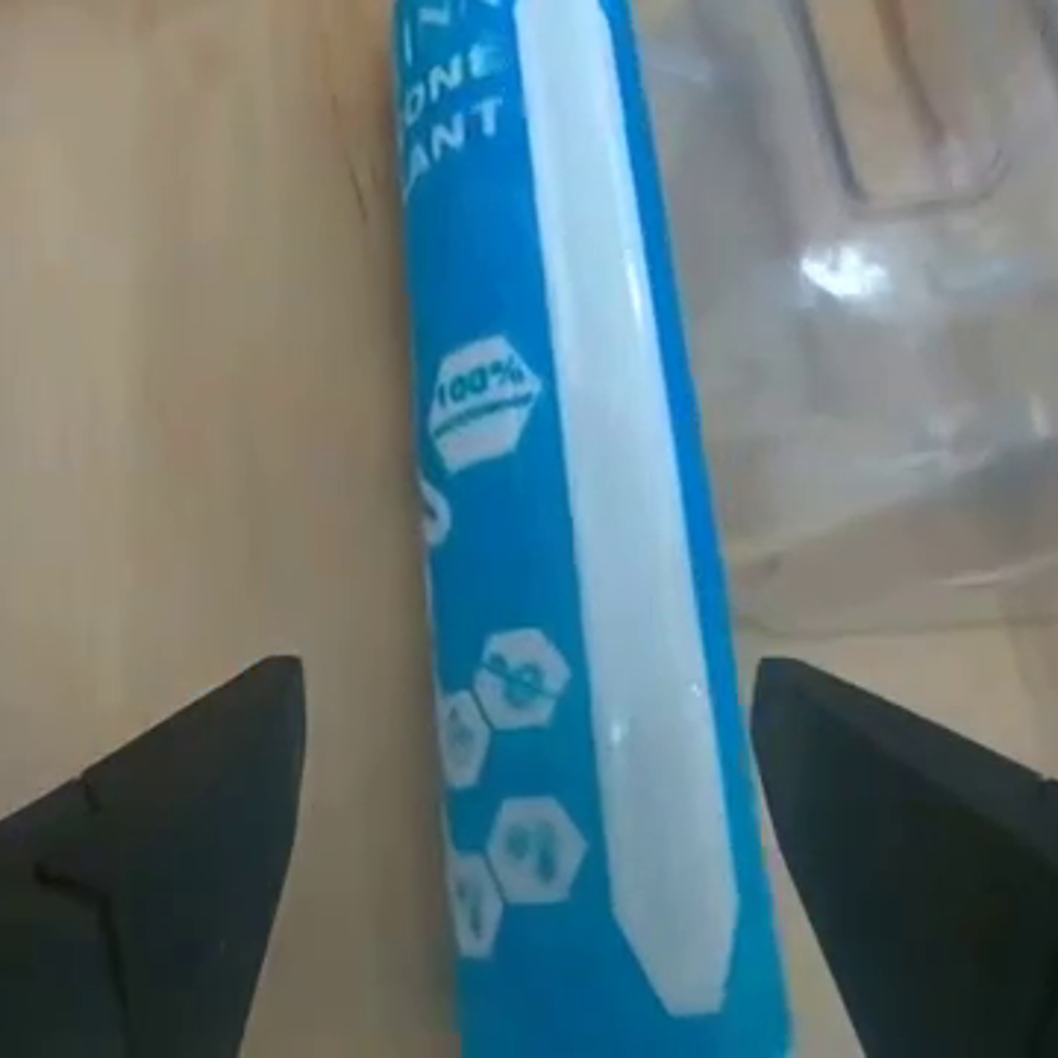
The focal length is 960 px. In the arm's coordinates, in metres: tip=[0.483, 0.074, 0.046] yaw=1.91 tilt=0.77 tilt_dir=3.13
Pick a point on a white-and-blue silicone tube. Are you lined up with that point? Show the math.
White-and-blue silicone tube: pixel (574, 559)
Where the gripper would land if lowered straight down: (461, 726)
Error right in the image ~ 0.012 m
Error up in the image ~ 0.021 m
Image right, in the arm's axes = (cos(yaw), sin(yaw)) = (cos(1.91), sin(1.91)) = (-0.333, 0.943)
Image up, in the arm's axes = (-sin(yaw), cos(yaw)) = (-0.943, -0.333)
Move = error right * image right + error up * image up = 0.012 * (-0.333, 0.943) + 0.021 * (-0.943, -0.333) = (-0.024, 0.004) m
Goal = tip + move = (0.483, 0.074) + (-0.024, 0.004) = (0.459, 0.078) m
Distance to move = sqrt((-0.024)**2 + 0.004**2) = 0.024 m
Lined up (within 0.02 m)? 0.024 >= 0.02, so no
